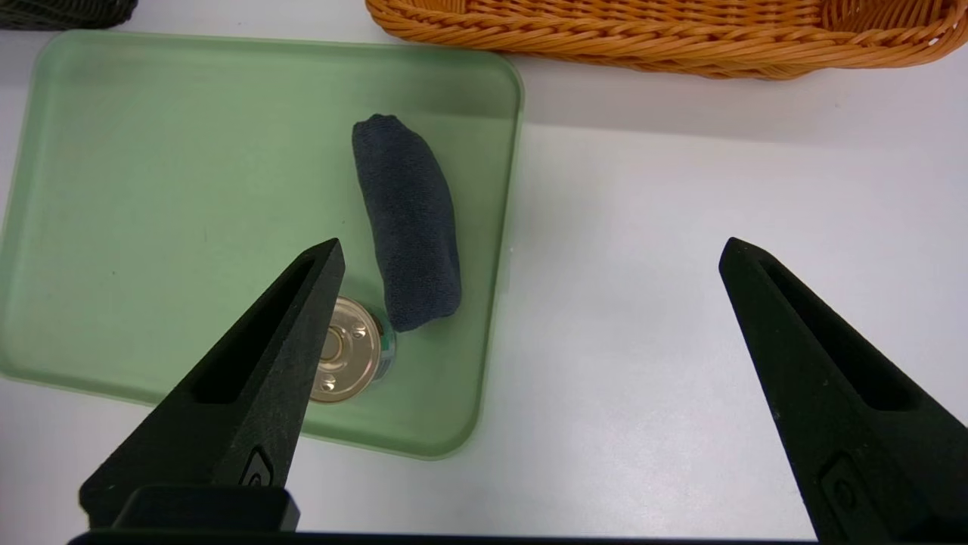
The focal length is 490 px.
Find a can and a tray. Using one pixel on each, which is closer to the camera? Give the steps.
Can: at (352, 356), depth ≈ 29.5 cm
Tray: at (151, 188), depth ≈ 36.4 cm
Comparison: 29.5 < 36.4
Answer: can
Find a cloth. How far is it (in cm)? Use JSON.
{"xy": [409, 219], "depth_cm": 27.8}
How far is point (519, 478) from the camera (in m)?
0.309
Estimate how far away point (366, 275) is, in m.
0.333
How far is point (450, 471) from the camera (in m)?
0.315
